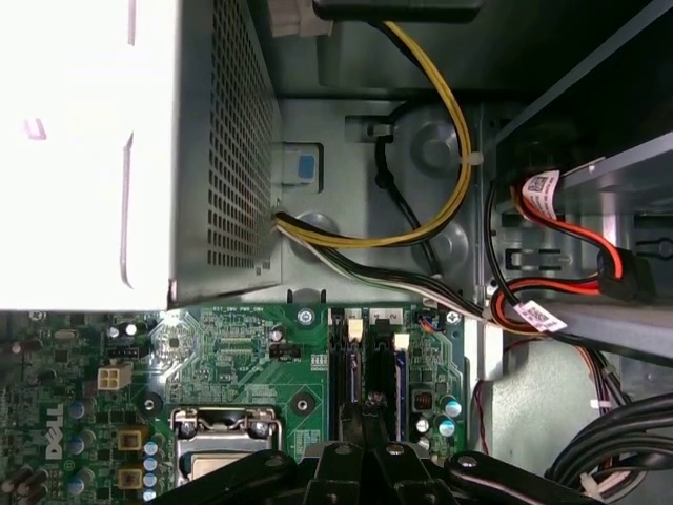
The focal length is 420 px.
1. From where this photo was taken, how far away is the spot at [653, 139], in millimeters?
112
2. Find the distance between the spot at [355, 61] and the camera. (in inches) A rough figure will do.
7
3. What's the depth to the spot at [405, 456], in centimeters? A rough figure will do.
10
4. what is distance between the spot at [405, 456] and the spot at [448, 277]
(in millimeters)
129
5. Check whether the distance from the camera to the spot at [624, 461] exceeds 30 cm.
nope
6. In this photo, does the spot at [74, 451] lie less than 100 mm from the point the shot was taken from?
nope
